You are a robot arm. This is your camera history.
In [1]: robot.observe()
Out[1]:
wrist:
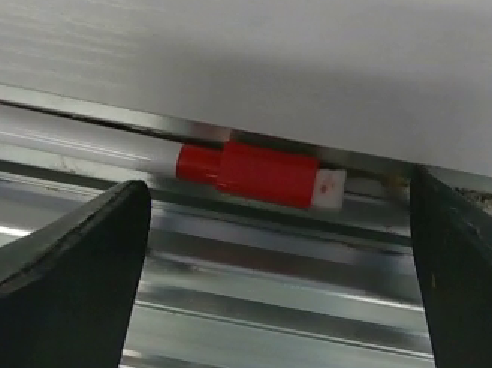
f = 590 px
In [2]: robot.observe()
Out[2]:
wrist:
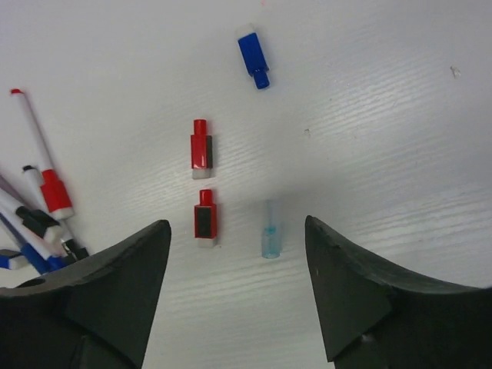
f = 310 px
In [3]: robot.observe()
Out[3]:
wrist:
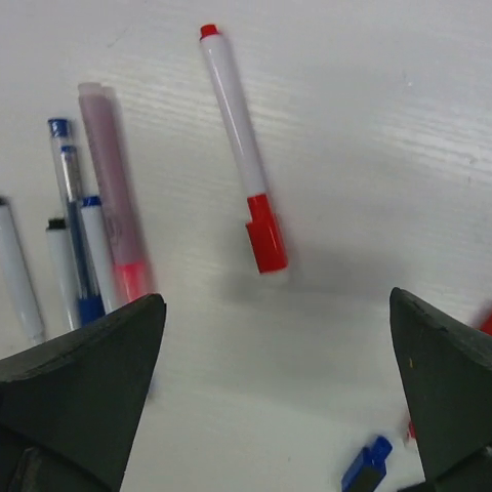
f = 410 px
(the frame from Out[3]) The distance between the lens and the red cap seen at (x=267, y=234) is 17.6 centimetres.
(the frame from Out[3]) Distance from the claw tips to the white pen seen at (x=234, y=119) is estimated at 8.0 centimetres.
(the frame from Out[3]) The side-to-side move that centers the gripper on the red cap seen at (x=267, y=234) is 0.5 centimetres left.
